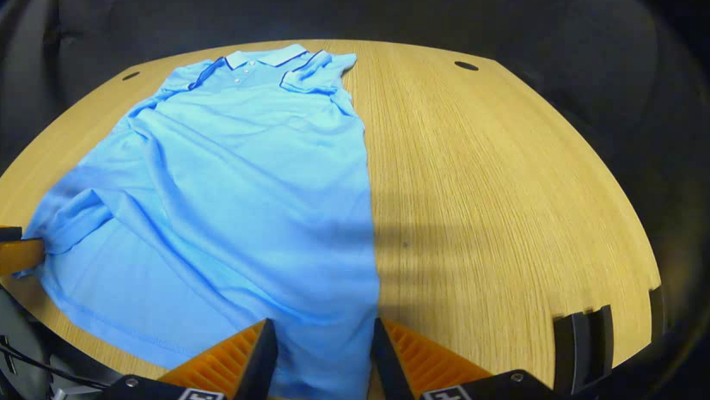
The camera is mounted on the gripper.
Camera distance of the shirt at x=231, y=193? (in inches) The camera is 7.6 in from the shirt at x=231, y=193.
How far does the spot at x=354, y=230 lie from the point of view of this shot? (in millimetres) About 182 mm.
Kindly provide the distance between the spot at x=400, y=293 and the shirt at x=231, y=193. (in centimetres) Around 14.5 cm.
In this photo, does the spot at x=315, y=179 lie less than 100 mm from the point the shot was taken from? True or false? False
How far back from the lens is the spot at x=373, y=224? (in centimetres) The spot at x=373, y=224 sits about 19.1 cm away.
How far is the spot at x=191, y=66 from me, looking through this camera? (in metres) Approximately 0.426 m.
